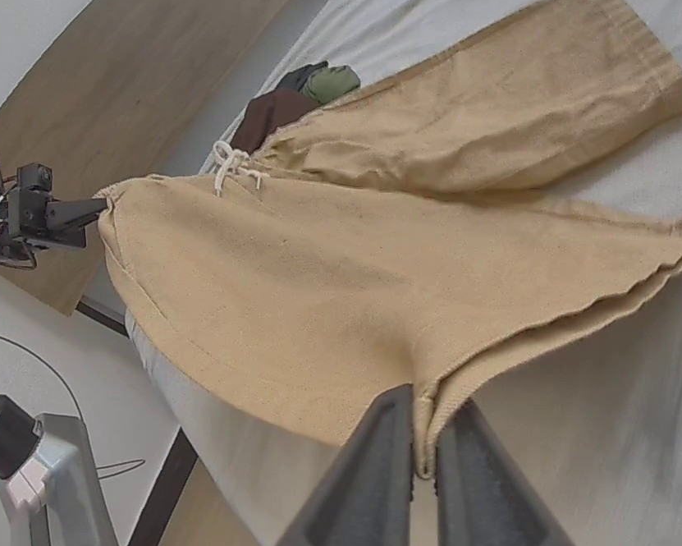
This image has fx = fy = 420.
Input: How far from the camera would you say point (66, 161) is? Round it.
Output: 91 cm
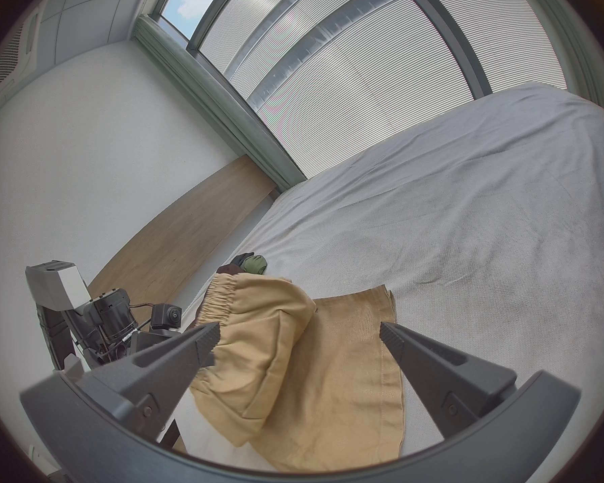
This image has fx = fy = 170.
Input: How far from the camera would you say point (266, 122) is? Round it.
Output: 122 cm
